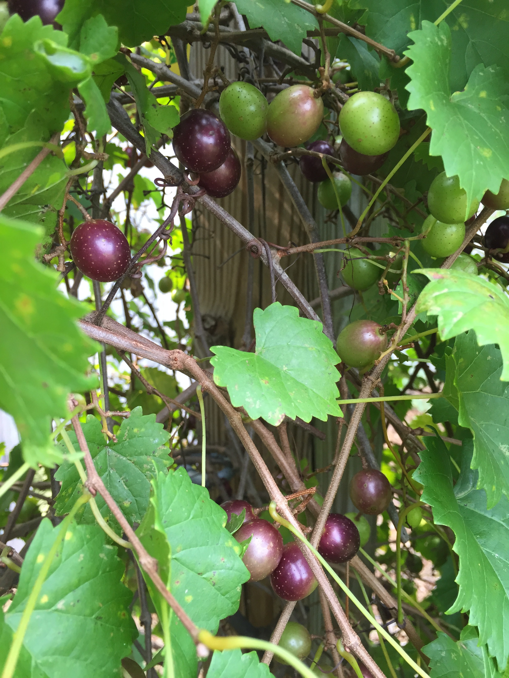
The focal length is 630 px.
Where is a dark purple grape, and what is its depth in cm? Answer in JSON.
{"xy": [261, 548], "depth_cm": 23.4}
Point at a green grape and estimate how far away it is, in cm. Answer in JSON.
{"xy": [369, 123], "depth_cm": 25.6}
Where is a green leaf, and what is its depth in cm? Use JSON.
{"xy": [281, 368], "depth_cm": 24.4}
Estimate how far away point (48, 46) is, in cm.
18.2
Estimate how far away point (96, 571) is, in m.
0.200
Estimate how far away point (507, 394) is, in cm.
24.9
